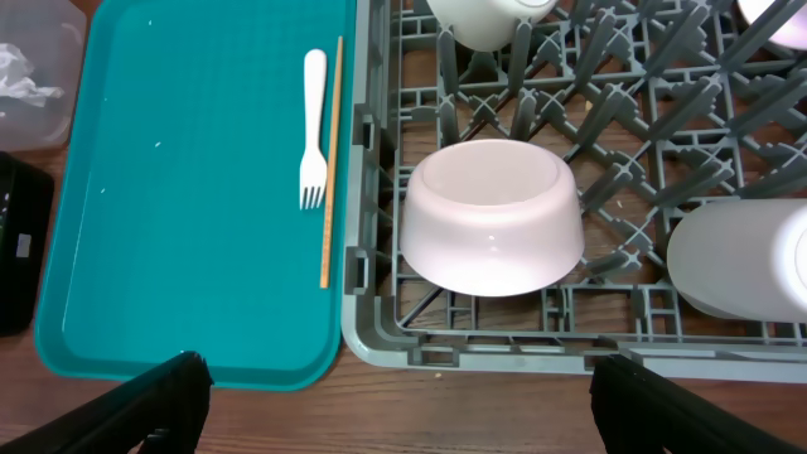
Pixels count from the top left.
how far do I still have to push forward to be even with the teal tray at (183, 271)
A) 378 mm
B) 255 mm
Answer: B
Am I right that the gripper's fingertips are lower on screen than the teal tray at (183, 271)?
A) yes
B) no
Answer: A
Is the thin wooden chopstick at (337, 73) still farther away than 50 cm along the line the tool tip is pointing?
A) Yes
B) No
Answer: B
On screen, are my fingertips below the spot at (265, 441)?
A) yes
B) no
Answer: B
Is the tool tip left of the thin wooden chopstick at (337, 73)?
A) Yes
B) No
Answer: B
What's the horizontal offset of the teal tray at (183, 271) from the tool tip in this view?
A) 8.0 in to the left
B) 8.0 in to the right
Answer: A
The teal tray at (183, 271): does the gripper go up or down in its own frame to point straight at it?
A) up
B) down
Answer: B
